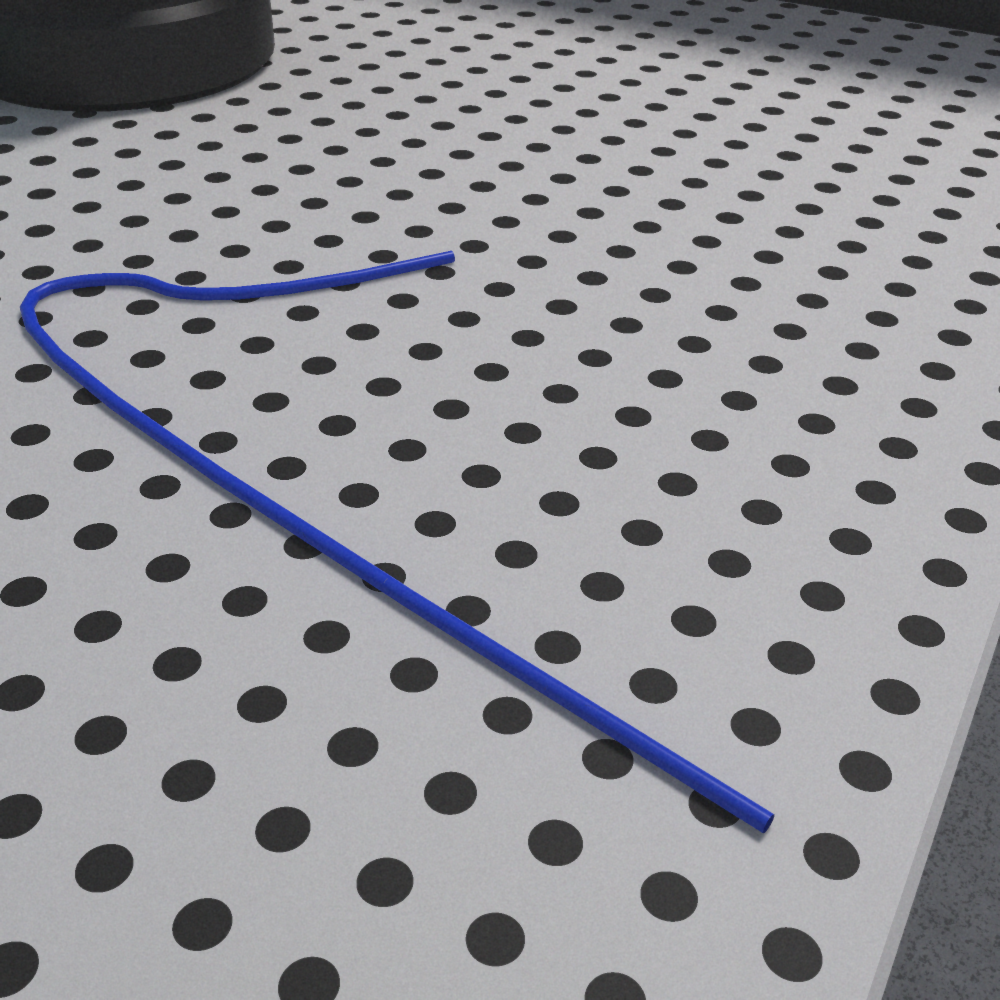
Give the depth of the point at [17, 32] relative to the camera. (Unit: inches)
16.9

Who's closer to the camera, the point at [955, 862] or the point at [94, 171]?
point at [94, 171]

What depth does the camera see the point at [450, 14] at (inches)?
21.8

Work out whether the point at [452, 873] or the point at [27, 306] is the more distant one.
point at [27, 306]

